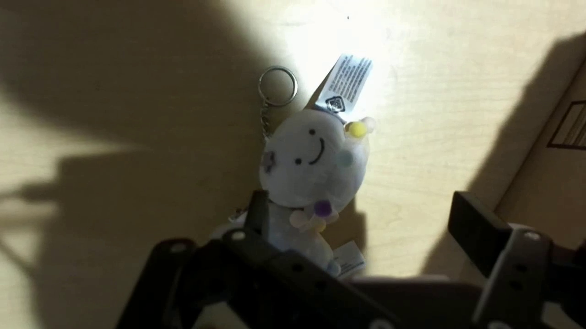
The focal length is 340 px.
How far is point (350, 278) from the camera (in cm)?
26.9
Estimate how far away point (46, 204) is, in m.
0.233
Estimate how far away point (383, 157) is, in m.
0.261
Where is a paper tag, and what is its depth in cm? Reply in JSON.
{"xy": [349, 257], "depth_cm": 26.7}
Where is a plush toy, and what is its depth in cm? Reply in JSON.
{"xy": [314, 159], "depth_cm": 19.5}
